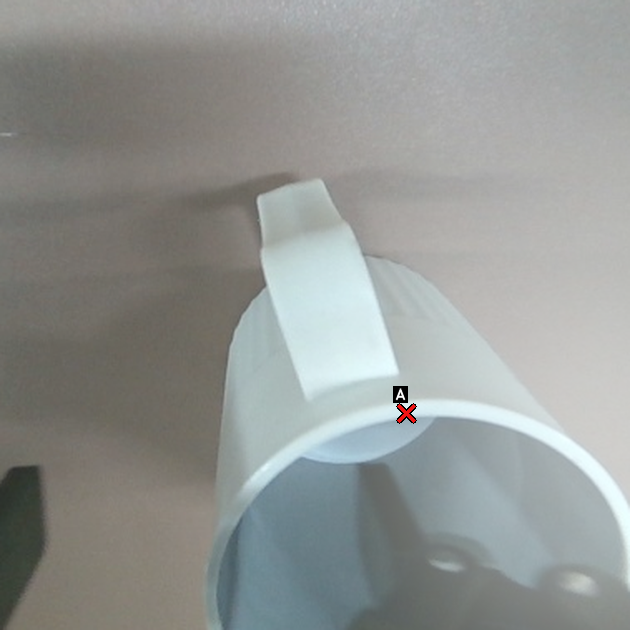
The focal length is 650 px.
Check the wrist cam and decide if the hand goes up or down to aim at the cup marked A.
up
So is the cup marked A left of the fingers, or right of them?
right
